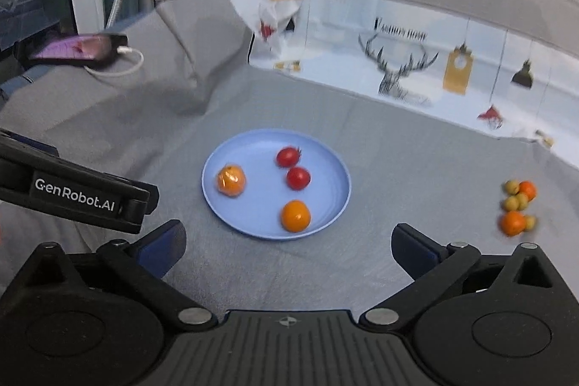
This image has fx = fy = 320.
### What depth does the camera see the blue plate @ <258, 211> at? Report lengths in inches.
Approx. 15.4 in

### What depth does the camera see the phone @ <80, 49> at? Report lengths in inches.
Approx. 14.0 in

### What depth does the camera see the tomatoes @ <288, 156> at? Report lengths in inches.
Approx. 17.3 in

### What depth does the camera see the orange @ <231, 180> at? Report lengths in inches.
Approx. 15.2 in

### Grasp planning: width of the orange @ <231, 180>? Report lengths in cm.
Approx. 3.8 cm

